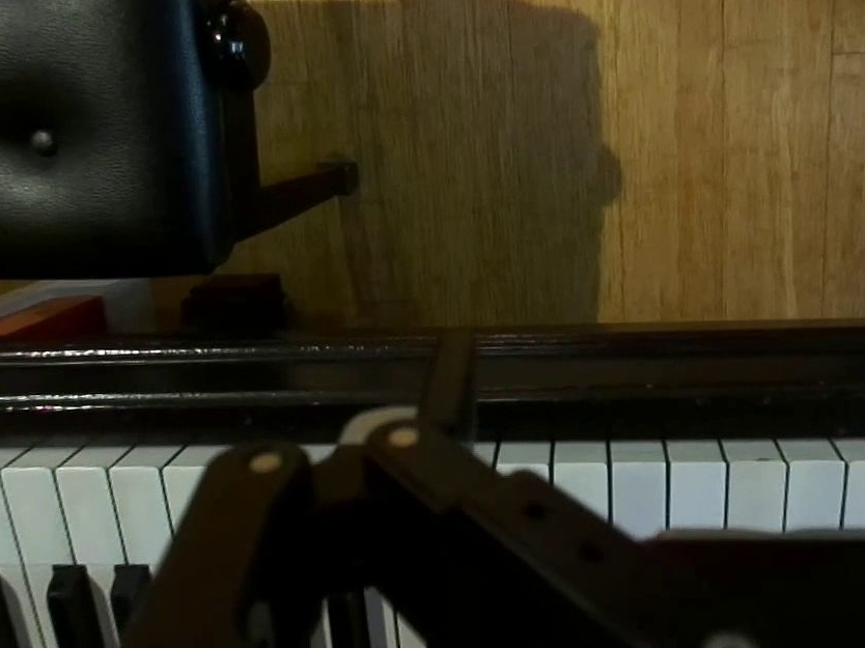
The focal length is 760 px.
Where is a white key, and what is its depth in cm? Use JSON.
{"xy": [757, 468], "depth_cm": 30.5}
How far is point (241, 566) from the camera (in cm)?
8.7
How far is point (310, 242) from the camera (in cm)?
107.3
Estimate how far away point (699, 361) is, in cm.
35.1
